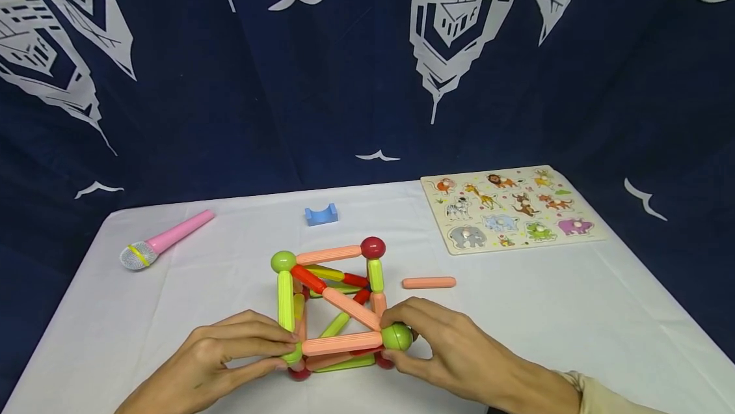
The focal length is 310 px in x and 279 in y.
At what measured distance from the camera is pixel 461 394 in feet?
0.91

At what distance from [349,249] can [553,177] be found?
0.54m

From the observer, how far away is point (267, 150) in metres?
0.56

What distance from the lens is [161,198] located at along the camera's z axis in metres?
0.63

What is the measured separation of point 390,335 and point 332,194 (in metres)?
0.41

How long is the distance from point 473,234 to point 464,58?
330 mm

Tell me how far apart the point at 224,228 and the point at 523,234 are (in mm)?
579

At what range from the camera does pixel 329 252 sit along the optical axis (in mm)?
404

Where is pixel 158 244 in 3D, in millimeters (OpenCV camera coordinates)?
(-383, 75, 541)

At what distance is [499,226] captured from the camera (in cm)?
61.4

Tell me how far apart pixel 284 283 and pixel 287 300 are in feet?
0.08

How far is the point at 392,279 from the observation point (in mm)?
533

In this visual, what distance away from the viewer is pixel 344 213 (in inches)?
24.88

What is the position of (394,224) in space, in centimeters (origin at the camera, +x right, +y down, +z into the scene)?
(5.3, 3.8, 61.2)

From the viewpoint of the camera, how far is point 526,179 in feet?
2.32

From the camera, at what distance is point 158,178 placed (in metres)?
0.58

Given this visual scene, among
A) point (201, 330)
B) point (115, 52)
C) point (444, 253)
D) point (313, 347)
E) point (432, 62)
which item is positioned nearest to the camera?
point (201, 330)

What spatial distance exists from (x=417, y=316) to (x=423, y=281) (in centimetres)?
22.6

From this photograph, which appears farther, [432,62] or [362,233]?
[362,233]

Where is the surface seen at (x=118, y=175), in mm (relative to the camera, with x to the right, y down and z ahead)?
(-474, -67, 561)

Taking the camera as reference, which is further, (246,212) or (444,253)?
(246,212)

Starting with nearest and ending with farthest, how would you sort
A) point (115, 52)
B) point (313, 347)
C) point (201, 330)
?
point (201, 330) → point (313, 347) → point (115, 52)
